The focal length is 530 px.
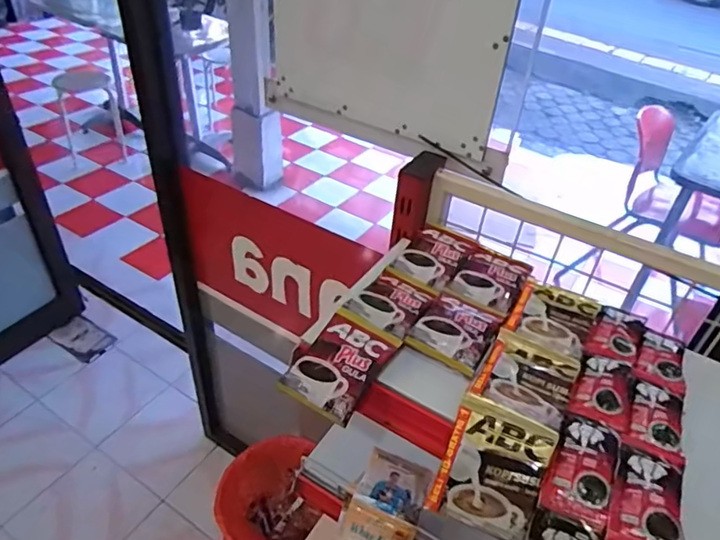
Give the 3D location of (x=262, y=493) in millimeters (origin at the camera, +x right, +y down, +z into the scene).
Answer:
(-253, 580, 1386)

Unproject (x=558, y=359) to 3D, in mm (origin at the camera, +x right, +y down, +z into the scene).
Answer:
(203, 92, 545)

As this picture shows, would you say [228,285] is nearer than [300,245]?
Yes

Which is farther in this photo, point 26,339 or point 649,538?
point 26,339

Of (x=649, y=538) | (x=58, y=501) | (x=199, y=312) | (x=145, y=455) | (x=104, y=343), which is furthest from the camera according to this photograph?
(x=104, y=343)

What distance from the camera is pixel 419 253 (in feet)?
2.157

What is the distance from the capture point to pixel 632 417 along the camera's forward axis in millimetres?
490

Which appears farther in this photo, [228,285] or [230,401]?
[230,401]

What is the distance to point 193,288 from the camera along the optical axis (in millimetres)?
1346

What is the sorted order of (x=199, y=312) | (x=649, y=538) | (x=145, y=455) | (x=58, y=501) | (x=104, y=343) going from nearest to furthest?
1. (x=649, y=538)
2. (x=199, y=312)
3. (x=58, y=501)
4. (x=145, y=455)
5. (x=104, y=343)

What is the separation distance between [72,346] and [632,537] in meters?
2.069

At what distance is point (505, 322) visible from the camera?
22.85 inches

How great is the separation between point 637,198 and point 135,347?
2269mm

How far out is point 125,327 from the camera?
205.0 centimetres

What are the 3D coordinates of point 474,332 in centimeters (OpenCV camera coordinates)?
(11.9, 6.5, 55.3)

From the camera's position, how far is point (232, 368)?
158.7cm

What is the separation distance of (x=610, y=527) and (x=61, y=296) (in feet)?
7.126

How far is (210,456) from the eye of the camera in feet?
5.662

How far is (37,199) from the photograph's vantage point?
1.852m

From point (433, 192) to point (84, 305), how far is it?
1832mm

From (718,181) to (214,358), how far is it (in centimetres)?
182.7

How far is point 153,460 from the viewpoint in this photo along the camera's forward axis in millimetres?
1759

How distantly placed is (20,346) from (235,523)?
125.8 cm
